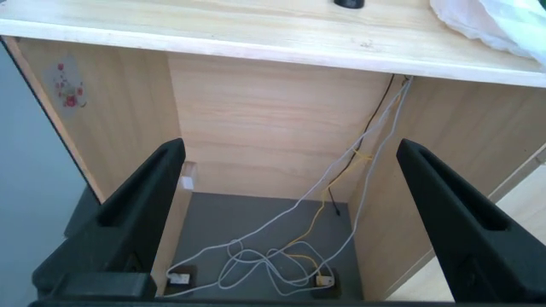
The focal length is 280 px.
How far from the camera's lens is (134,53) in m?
0.661

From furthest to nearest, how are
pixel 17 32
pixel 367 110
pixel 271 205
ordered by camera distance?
pixel 271 205 → pixel 367 110 → pixel 17 32

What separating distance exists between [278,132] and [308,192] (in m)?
0.384

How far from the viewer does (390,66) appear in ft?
0.989

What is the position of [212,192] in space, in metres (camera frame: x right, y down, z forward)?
(-0.284, 0.157, 1.355)

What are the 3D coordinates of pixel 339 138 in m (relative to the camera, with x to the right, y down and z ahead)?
(0.257, -0.080, 1.092)

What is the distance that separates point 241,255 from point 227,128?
0.529 m

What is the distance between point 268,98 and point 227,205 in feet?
1.922

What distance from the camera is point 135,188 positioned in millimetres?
100

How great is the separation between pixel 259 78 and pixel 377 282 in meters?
0.823

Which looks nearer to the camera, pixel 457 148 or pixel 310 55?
pixel 310 55

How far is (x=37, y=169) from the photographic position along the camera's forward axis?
104.1cm

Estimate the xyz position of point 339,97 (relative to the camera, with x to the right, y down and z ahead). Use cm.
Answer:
(22.9, -20.9, 96.1)

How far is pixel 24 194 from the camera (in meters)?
0.984

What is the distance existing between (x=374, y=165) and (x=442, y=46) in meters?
0.773

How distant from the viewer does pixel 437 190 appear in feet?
0.337

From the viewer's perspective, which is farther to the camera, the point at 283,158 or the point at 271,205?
the point at 271,205

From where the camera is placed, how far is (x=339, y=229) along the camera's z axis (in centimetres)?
128.1

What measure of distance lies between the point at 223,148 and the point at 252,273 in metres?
0.513

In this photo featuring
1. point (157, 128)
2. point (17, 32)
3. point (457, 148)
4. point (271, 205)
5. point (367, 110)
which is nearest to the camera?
point (17, 32)

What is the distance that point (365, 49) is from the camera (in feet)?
1.028

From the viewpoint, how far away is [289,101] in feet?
3.206
